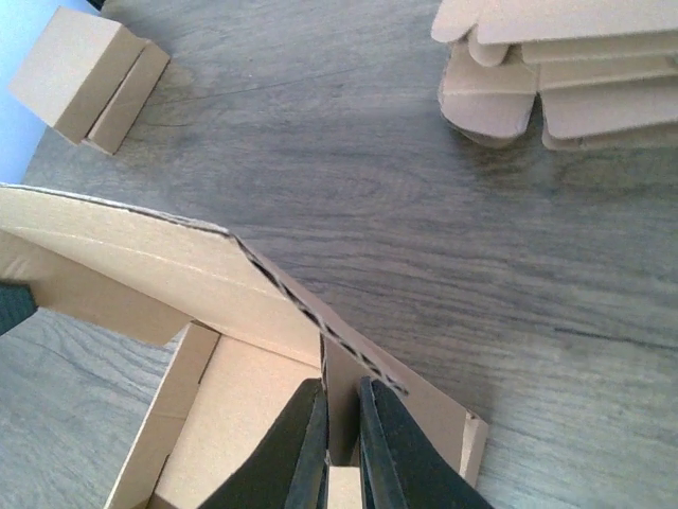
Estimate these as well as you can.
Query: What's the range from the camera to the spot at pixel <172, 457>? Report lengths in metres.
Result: 0.287
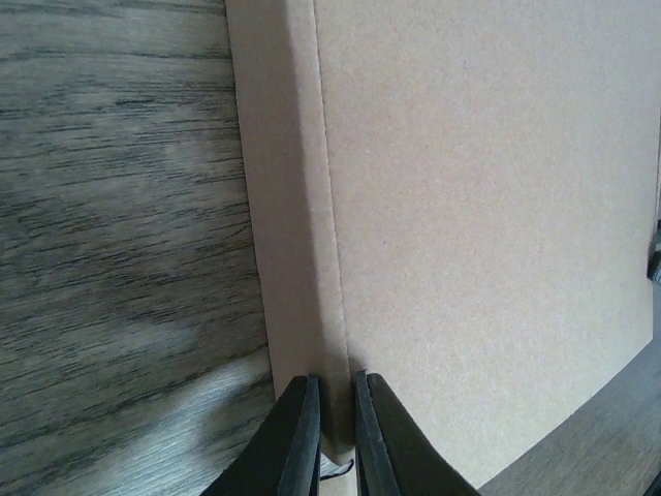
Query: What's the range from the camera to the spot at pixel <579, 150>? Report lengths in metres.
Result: 0.147
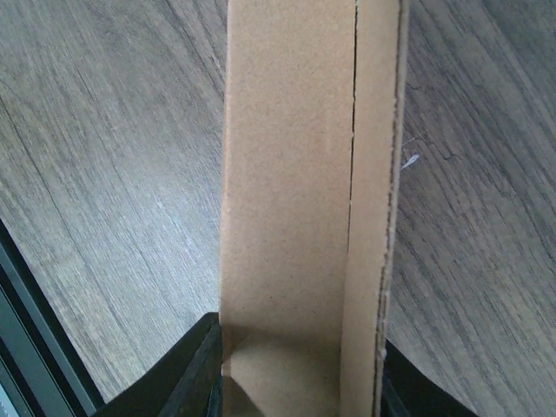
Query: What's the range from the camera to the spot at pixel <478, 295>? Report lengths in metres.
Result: 0.200
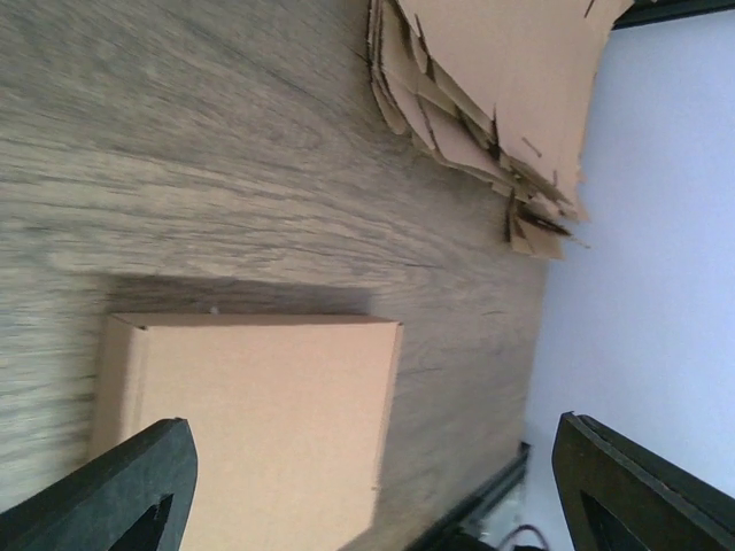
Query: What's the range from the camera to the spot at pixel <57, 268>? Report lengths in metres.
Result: 0.186
